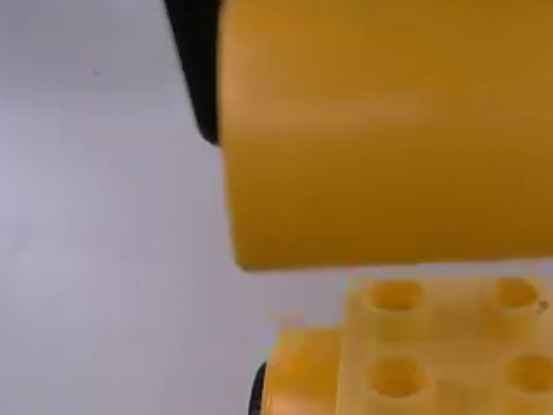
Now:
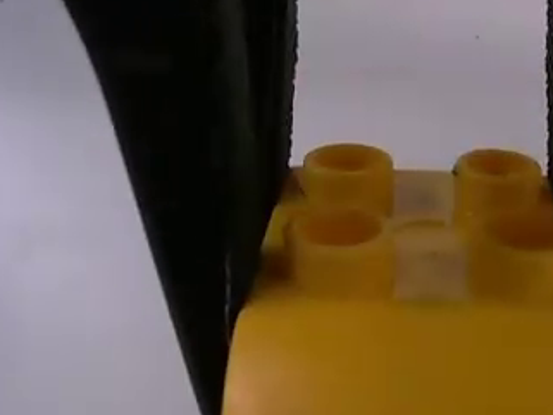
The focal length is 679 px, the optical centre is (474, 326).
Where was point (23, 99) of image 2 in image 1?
[18, 97]
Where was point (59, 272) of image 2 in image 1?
[58, 273]
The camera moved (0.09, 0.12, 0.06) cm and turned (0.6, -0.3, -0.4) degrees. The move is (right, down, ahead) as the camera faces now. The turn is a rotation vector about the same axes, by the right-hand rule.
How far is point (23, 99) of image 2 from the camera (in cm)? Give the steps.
Same point in image 1: (18, 97)
Lens distortion: too large to triangulate
Estimated depth ≈ 22.9 cm
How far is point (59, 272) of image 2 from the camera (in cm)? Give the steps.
Same point in image 1: (58, 273)
Lens distortion: small
Without the rotation = (58, 273) rotated by (-0.6, 0.3, 0.4) degrees = (64, 277)
Disparity in x = 64 - 59 = 5 px, too small to triangulate
Estimated depth ≈ 16.6 cm
